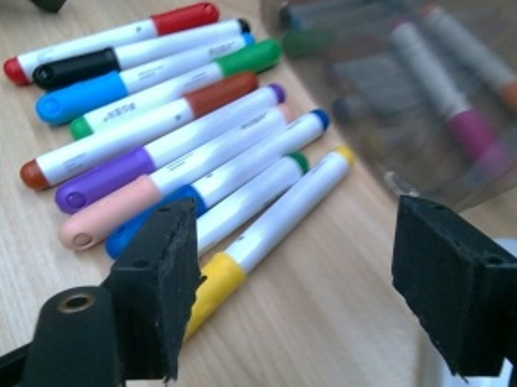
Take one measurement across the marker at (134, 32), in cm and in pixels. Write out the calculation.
Real size ≈ 13.2 cm
Edges: (7, 74), (213, 6)
Size in pixels = sqrt((213 - 7)^2 + (74 - 6)^2) = 217 px
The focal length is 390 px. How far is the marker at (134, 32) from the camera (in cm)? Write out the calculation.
Depth = focal length * real size / size in pixels = 390 * 13.2 / 217 = 23.7 cm
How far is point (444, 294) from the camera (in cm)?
7.8
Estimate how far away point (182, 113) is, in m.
0.210
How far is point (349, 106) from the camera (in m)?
0.213
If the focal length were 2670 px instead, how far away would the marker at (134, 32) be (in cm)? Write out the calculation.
Depth = focal length * real size / size in pixels = 2670 * 13.2 / 217 = 162.4 cm
